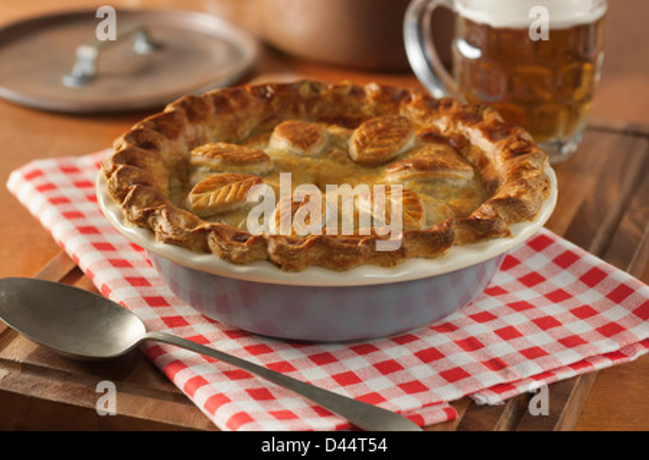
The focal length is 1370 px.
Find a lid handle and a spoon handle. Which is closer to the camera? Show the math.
Lid handle: pixel (95, 51), depth ≈ 105.9 cm
Spoon handle: pixel (306, 390), depth ≈ 66.5 cm
Depths: 66.5 < 105.9
Answer: spoon handle
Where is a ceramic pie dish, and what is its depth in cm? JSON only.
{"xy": [328, 273], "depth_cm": 67.2}
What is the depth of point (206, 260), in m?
0.68
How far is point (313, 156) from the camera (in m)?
0.79
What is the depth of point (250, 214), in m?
0.73
